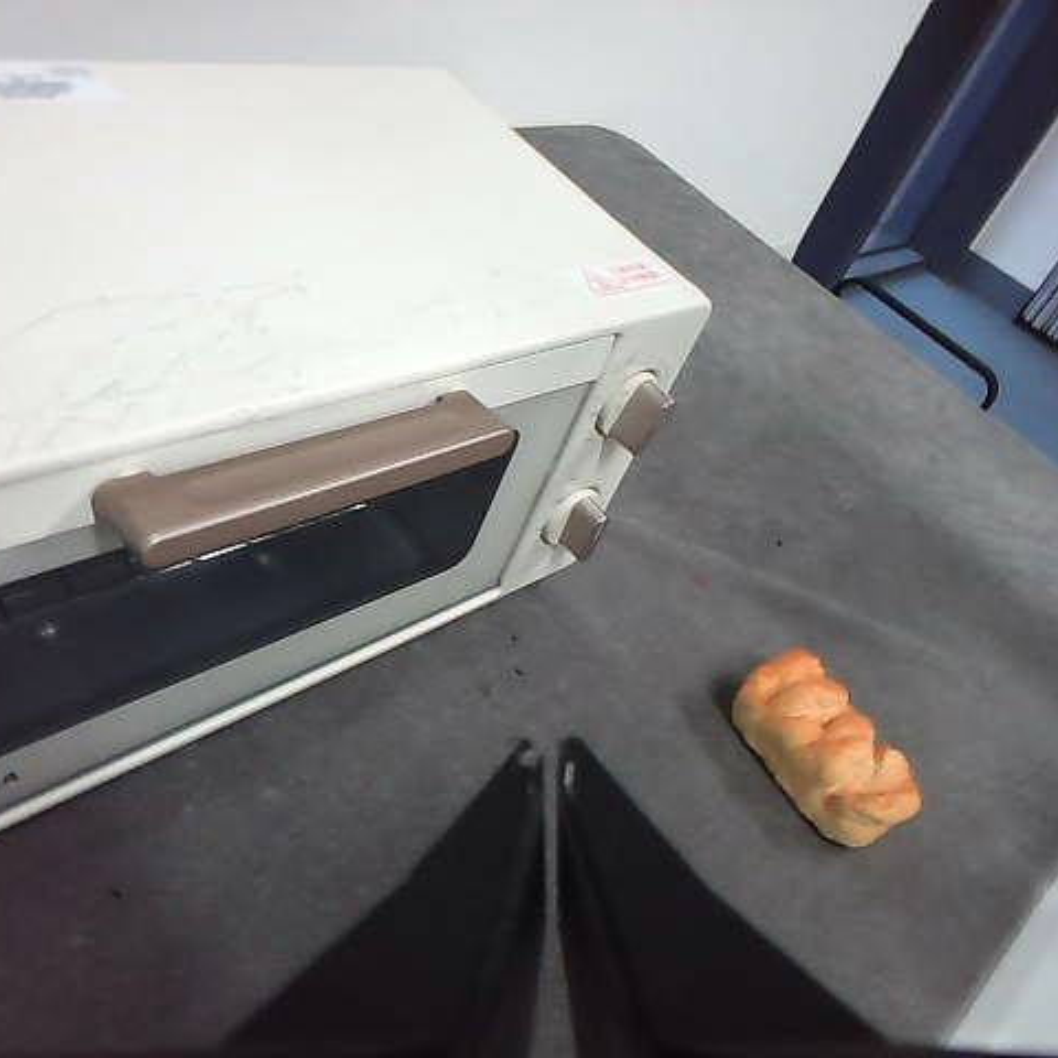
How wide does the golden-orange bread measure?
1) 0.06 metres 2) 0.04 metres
1

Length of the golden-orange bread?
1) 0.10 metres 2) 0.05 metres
1

